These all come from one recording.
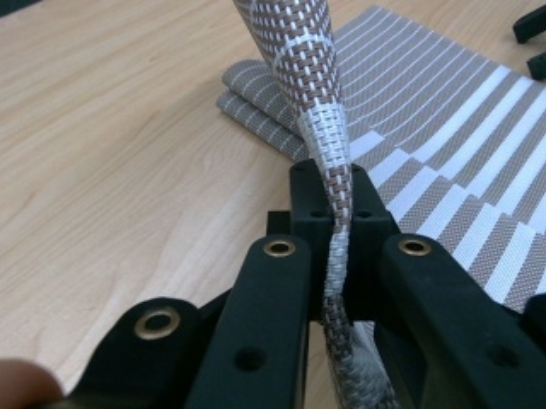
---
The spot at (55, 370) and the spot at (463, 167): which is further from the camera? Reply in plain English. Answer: That would be the spot at (463, 167).
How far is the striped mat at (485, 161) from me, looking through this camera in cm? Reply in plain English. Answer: About 27.8 centimeters from the camera.
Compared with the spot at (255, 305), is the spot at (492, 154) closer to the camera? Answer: No
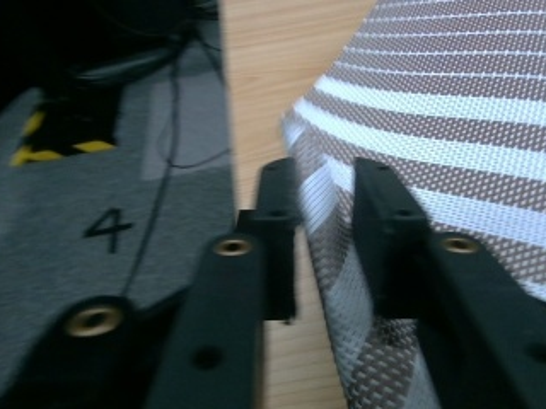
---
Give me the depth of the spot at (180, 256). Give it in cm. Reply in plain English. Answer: Roughly 100.0 centimeters.
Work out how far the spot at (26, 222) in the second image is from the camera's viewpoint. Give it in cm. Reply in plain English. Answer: Approximately 114.3 centimeters.
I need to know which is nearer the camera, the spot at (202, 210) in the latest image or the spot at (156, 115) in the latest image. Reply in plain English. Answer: The spot at (202, 210) in the latest image, it seems.
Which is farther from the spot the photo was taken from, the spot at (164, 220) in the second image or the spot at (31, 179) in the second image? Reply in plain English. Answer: My answer is the spot at (31, 179) in the second image.
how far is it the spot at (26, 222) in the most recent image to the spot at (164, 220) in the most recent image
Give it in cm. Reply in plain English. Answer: Straight line: 42.8 centimeters.
